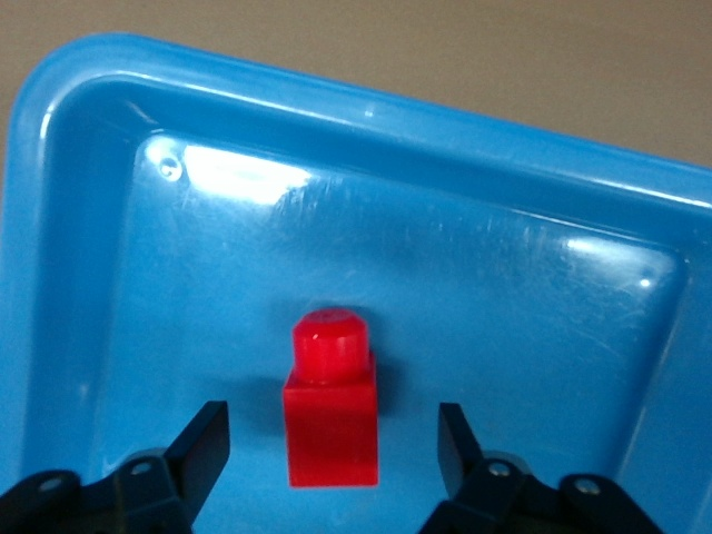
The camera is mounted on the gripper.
**What is the depth gap between the gripper fingertips and the blue tray at 522,268, along the approach direction only?**
0.5 centimetres

**How far are the fingers' ends from the small red block at 330,389?**
3.2 centimetres

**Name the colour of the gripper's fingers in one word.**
Black

**The blue tray at 522,268, left of the hand or right of it?**
Right

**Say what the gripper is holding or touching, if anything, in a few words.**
Nothing; its fingers are open

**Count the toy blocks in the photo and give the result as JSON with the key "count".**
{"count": 1}

